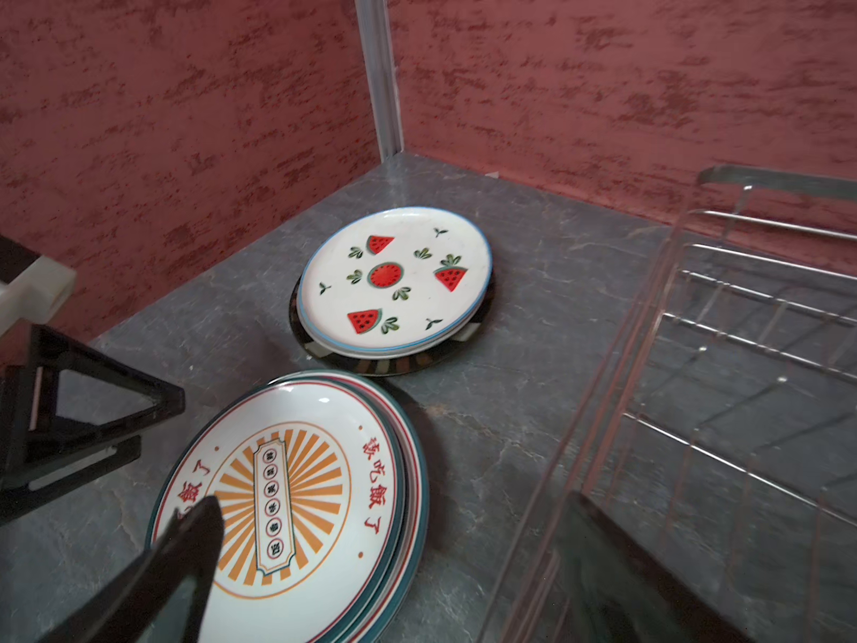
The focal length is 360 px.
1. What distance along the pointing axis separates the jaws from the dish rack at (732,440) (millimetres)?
132 mm
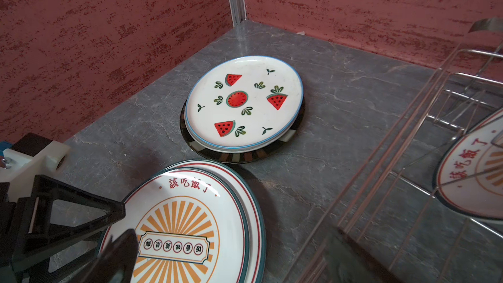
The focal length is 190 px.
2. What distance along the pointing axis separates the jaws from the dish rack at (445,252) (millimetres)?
65 mm
